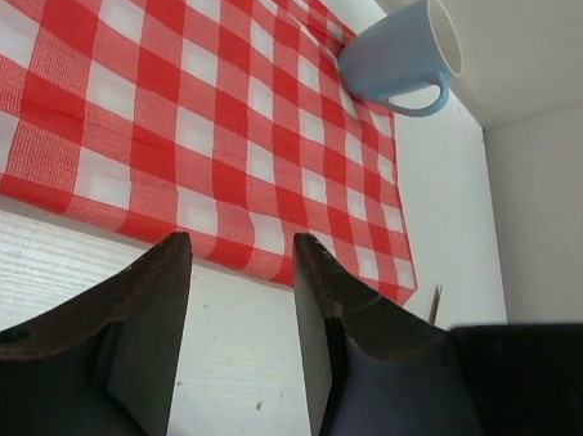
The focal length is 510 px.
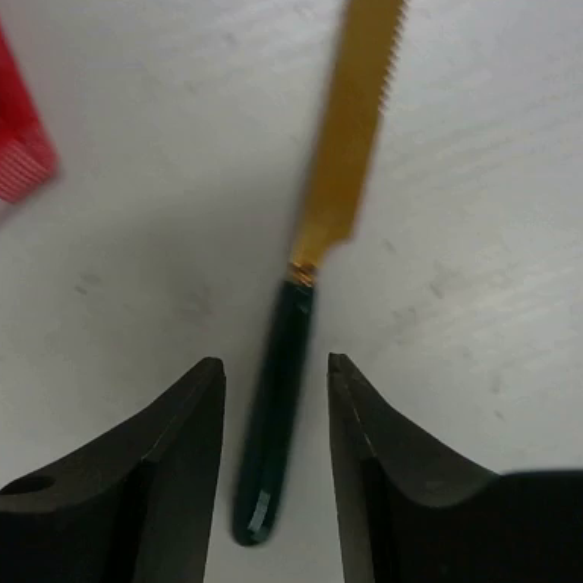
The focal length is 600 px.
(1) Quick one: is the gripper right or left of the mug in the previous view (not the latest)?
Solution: left
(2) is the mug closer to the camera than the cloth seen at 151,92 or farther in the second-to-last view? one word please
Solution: farther
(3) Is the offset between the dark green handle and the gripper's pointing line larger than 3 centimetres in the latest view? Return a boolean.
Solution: false
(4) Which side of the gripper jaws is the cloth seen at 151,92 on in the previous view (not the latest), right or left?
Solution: left
